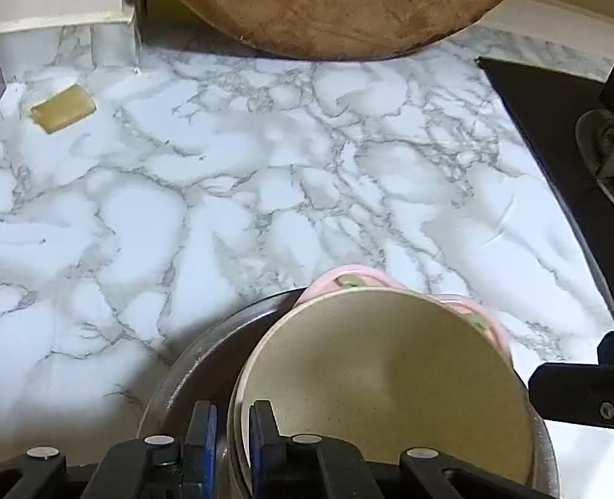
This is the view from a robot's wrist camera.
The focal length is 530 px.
distance from the spot at pixel (x=221, y=15) to the cream bowl at (x=386, y=383) (meters) = 0.348
the spot at pixel (x=437, y=295) depth estimate (meters) = 0.340
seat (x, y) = not in view
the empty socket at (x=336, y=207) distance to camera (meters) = no empty socket visible
